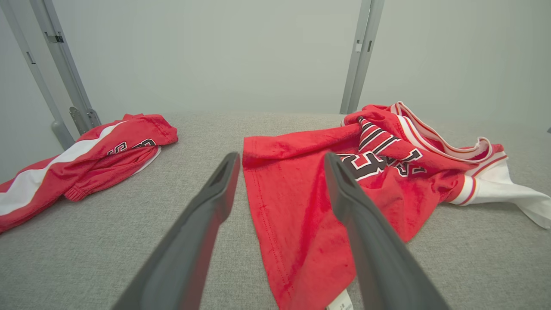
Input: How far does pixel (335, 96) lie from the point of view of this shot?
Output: Around 0.800 m.
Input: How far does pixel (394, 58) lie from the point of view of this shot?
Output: Around 0.735 m.
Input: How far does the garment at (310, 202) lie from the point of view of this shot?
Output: Around 0.242 m.
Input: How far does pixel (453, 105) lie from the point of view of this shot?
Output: Around 0.825 m.
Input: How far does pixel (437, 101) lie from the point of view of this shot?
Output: Around 0.818 m.
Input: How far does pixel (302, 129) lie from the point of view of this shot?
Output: Around 0.410 m.
